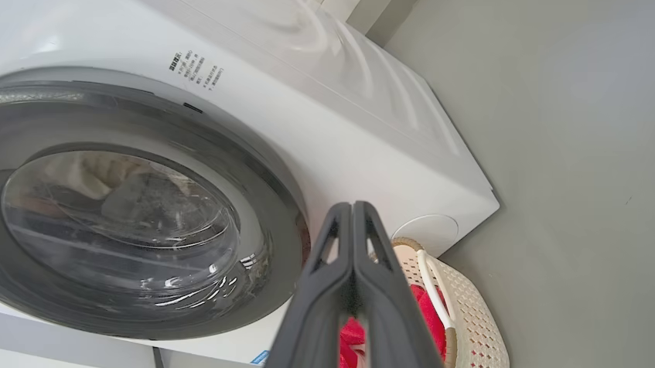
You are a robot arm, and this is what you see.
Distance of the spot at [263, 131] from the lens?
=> About 0.442 m.
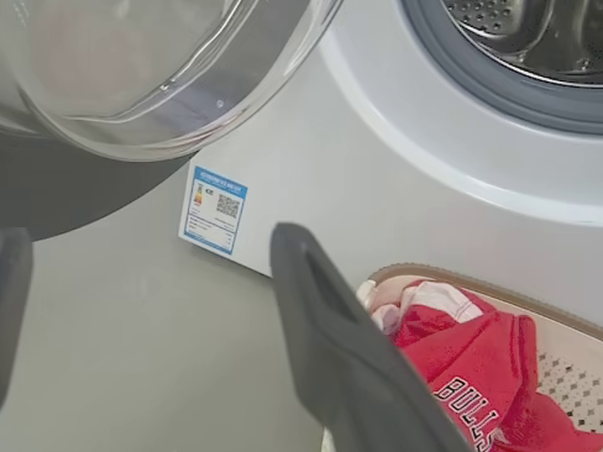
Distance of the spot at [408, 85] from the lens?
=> About 0.590 m.
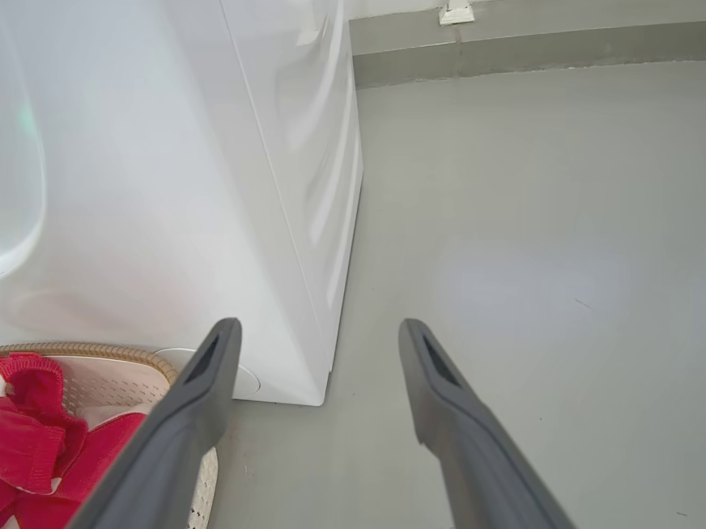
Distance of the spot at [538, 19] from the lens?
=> About 0.918 m.
